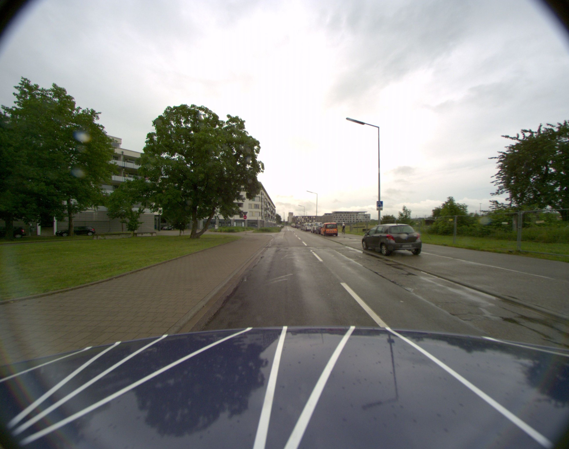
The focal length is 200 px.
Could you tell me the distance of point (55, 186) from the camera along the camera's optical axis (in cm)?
1781

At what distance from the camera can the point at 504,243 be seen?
15.0 metres

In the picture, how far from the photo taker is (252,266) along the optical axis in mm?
8040

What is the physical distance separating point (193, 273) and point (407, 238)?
901cm

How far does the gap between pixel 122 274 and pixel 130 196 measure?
39.8 ft

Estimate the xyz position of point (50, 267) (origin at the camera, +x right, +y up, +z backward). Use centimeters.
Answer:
(-822, -143, -700)

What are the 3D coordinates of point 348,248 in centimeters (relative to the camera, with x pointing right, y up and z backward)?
(447, -153, -1413)

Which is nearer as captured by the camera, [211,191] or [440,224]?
[211,191]

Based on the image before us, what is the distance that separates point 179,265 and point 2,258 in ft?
25.4

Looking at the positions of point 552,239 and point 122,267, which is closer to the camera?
point 122,267

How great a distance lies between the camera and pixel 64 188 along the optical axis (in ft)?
54.9

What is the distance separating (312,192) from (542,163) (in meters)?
30.6

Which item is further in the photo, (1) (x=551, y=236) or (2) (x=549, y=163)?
(2) (x=549, y=163)

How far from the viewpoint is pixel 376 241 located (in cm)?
1039

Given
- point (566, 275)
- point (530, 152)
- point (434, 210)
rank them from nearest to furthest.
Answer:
point (566, 275) < point (530, 152) < point (434, 210)

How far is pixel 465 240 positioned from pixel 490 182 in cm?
1181

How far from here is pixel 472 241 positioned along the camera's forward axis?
1646 cm

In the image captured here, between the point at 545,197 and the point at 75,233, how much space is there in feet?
164

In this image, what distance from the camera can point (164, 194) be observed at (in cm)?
1488

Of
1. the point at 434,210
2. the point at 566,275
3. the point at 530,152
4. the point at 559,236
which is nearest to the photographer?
the point at 566,275

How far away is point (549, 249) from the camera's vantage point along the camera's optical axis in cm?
1127

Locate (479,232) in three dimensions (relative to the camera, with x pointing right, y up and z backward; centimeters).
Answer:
(1796, -49, -1853)

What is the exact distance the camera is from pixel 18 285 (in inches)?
199
